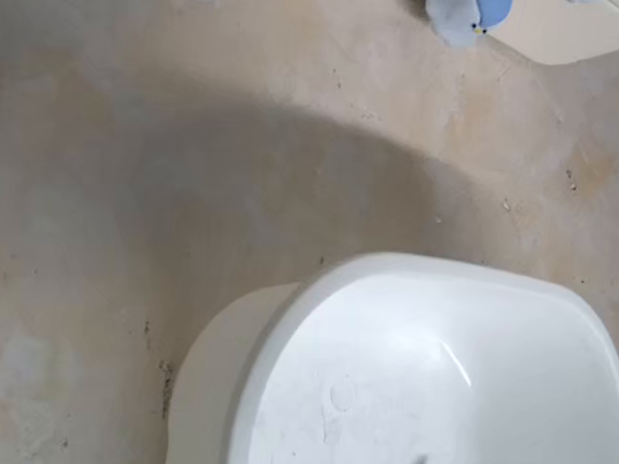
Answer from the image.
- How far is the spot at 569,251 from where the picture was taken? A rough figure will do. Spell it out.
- thirty-three centimetres
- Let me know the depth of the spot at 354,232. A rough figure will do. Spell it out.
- twenty-five centimetres
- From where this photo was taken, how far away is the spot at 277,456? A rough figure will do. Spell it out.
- twenty-two centimetres
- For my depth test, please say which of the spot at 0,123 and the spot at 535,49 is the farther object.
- the spot at 535,49
